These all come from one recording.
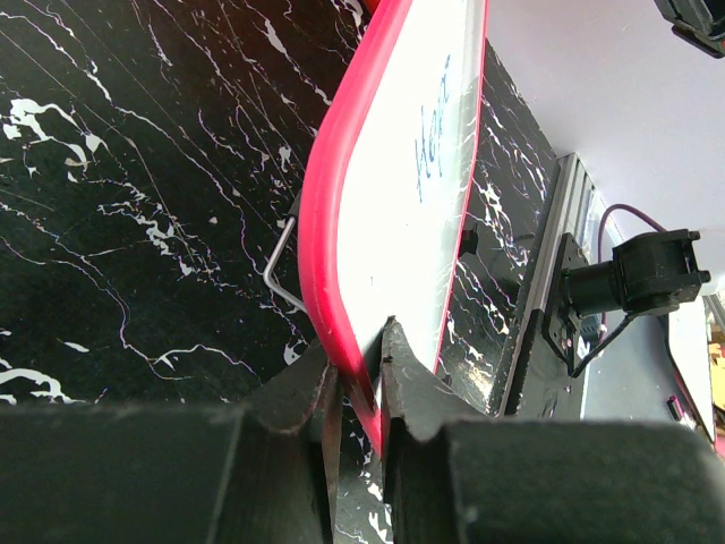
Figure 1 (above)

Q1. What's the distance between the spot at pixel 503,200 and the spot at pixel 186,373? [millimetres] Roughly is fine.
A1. 430 millimetres

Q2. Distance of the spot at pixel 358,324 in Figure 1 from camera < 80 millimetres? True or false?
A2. False

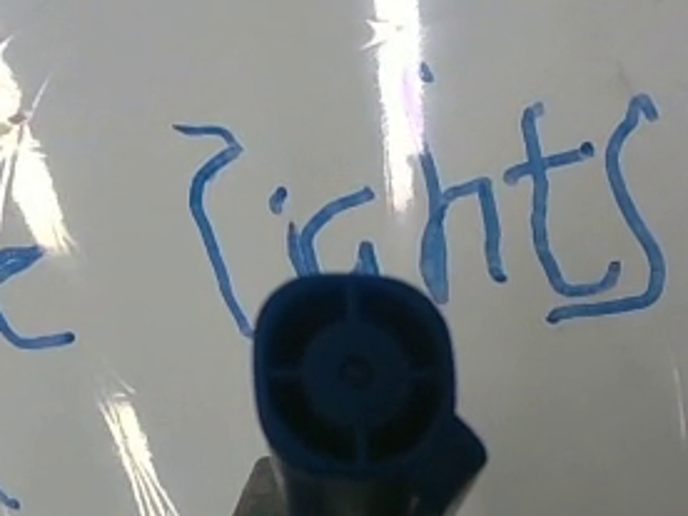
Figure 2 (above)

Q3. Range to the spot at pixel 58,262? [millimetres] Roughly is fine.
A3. 207 millimetres

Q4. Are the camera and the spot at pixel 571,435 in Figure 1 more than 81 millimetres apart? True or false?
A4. False

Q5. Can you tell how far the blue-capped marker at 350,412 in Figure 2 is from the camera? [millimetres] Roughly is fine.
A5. 64 millimetres

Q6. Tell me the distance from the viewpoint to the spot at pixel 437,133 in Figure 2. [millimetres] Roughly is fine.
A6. 194 millimetres

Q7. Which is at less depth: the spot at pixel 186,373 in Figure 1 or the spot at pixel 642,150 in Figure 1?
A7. The spot at pixel 186,373 in Figure 1

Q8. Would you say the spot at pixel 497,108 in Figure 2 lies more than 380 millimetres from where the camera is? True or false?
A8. False

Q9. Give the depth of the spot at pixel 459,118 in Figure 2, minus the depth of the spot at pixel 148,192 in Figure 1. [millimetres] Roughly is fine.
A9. -54 millimetres

